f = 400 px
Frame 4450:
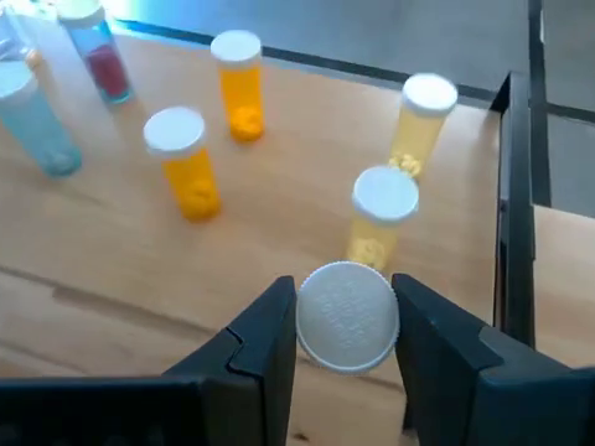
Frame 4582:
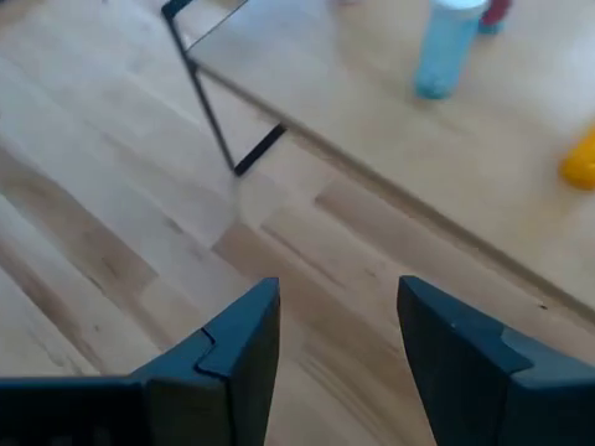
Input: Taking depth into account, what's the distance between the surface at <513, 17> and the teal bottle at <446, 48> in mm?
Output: 97mm
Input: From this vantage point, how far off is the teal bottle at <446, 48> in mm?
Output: 202mm
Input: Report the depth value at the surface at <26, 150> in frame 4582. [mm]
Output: 426mm
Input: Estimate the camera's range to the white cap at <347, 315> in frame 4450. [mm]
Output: 95mm
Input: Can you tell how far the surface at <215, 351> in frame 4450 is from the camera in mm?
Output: 65mm
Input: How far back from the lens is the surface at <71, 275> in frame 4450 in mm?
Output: 209mm
